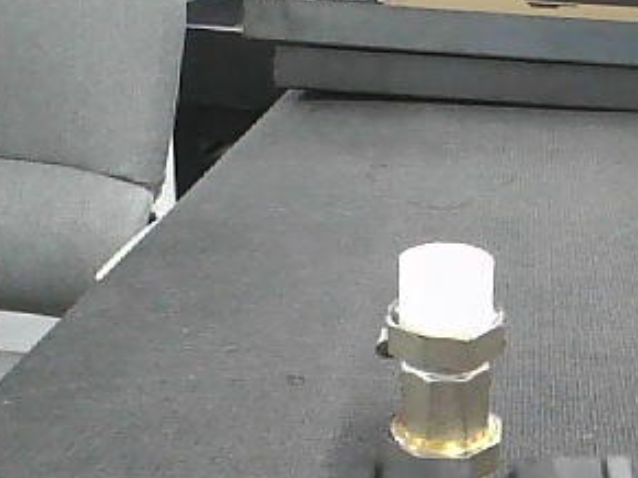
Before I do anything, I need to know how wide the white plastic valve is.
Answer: about 32 millimetres
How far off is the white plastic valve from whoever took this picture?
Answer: about 363 millimetres
